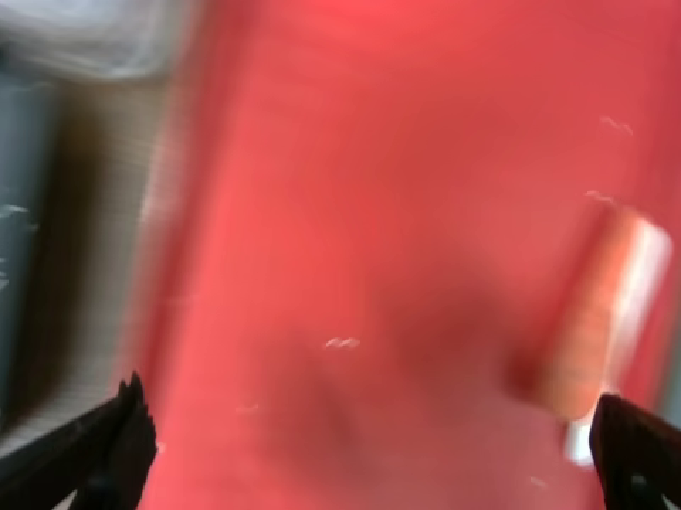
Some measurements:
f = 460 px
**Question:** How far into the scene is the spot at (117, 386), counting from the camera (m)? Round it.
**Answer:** Approximately 0.22 m

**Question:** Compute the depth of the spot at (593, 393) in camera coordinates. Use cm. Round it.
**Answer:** Approximately 25 cm

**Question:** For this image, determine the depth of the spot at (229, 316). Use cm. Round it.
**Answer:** Approximately 22 cm

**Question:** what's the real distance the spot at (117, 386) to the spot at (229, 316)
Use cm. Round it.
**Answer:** Approximately 6 cm

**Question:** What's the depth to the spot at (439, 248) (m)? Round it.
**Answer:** Approximately 0.25 m

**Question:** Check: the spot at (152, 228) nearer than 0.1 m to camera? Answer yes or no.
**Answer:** No

